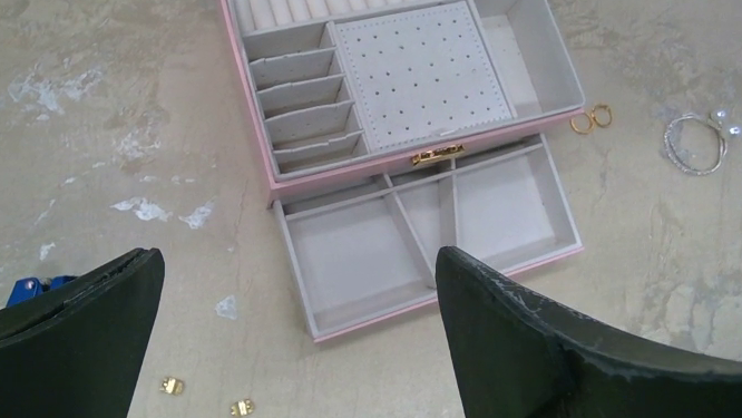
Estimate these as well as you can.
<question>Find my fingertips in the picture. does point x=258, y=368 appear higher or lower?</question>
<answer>lower</answer>
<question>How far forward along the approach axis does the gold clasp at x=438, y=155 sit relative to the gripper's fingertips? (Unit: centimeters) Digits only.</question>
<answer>14.6</answer>
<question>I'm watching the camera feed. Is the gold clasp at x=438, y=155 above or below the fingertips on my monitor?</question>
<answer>above</answer>
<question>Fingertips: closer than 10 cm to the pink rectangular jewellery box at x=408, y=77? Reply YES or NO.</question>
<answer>NO</answer>
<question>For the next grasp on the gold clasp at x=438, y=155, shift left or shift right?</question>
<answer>right</answer>
